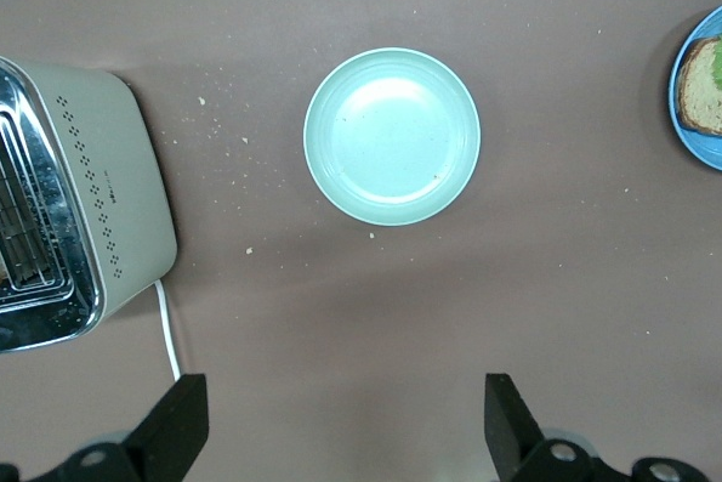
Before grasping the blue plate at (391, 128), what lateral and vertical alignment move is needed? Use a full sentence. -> To aim the arm at the blue plate at (391, 128), jog it 2.5 cm right and 11.7 cm up.
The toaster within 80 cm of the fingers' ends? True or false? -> True.
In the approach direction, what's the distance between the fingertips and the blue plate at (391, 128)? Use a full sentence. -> Ignoring sideways offset, the blue plate at (391, 128) is ahead of the fingertips along the gripper's pointing direction by 39.2 cm.
